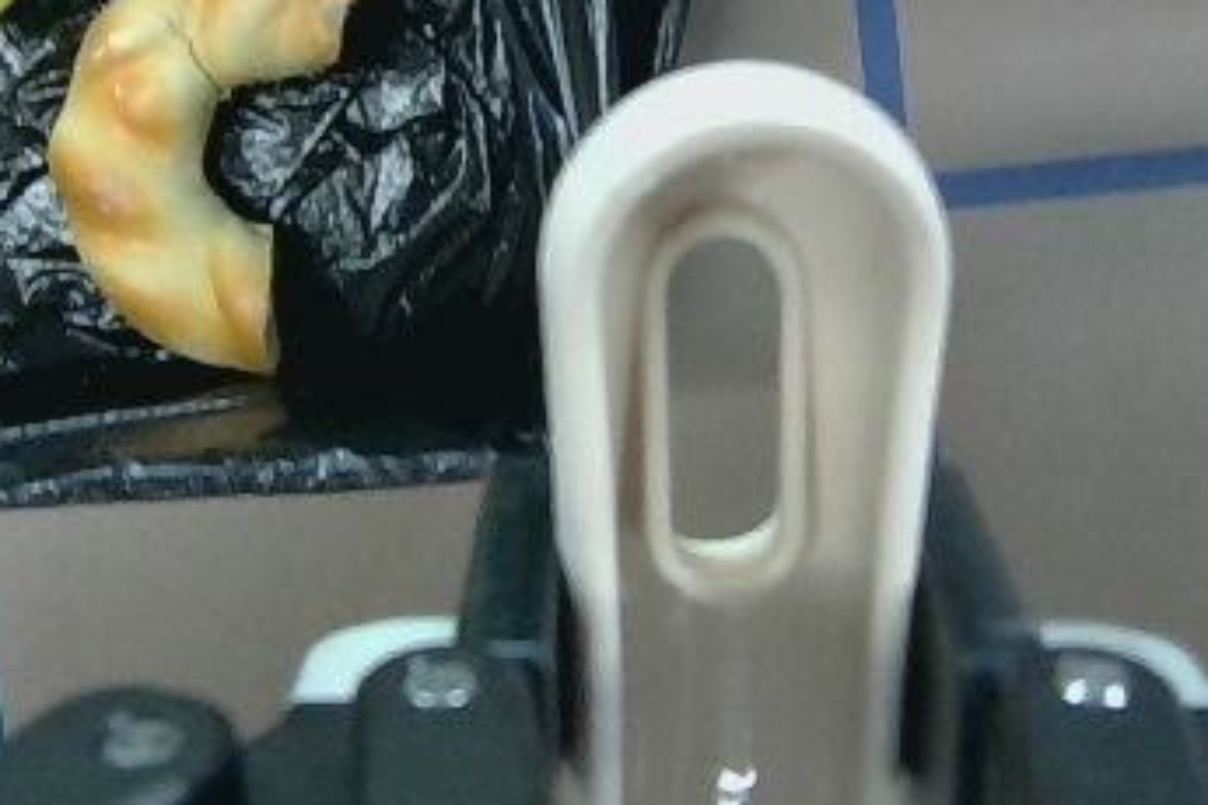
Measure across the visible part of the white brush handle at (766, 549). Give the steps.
True size: about 3.0 cm
Edges: (561, 549), (915, 549)
Apparent size = 915 - 561 = 354 px
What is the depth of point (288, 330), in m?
0.39
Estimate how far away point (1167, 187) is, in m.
0.41
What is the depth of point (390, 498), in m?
0.39
